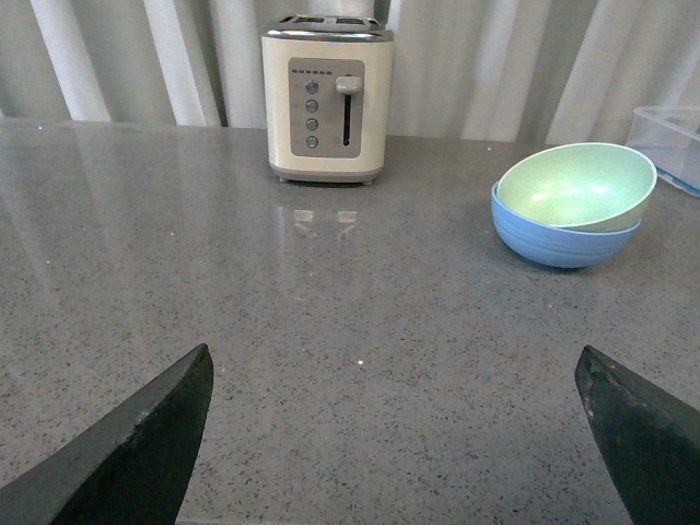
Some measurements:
<question>i need the depth for pixel (206, 249)
1. 5.4 in
2. 9.7 in
3. 17.4 in</question>
<answer>3</answer>
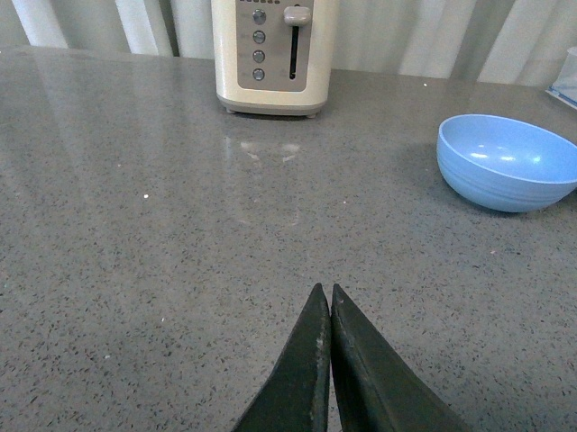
<question>i need the depth for pixel (111, 356)
1. 9.3 in
2. 14.4 in
3. 22.3 in</question>
<answer>1</answer>
